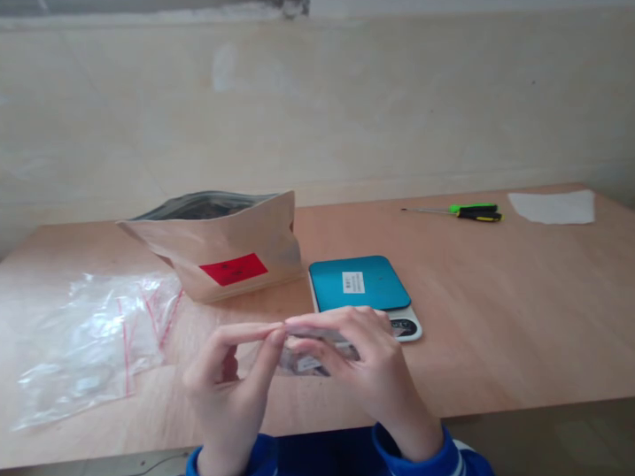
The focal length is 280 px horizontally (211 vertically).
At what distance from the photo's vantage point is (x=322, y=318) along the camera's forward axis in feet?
0.664

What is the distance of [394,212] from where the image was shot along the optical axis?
608mm

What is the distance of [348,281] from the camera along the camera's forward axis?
1.347ft

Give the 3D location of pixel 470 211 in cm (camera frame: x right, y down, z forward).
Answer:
(30.6, -6.9, 57.6)

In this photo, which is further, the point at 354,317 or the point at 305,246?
the point at 305,246

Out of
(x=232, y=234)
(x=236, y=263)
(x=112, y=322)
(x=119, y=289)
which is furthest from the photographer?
(x=119, y=289)

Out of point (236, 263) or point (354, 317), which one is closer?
point (354, 317)

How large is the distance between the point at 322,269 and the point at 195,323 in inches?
8.31

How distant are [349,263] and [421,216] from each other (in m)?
0.249

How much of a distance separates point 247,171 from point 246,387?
477 mm

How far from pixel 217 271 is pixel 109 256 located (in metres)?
0.335

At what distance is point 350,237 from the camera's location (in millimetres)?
544

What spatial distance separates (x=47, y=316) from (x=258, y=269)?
0.296 m

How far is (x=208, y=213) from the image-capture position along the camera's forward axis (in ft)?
1.068

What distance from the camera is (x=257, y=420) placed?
0.616 ft

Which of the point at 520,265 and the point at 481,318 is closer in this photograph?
the point at 481,318

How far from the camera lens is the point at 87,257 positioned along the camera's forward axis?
522 mm

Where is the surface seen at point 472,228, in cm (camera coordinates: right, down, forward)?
(30.0, -2.3, 55.3)

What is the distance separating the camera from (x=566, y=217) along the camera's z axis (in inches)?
22.34

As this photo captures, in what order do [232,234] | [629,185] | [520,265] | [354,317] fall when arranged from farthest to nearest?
[629,185] > [520,265] > [232,234] > [354,317]

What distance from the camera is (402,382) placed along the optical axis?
19.4 centimetres

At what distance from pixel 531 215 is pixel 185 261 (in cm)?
64.2

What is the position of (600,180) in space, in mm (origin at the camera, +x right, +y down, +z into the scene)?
(653, -174, 674)
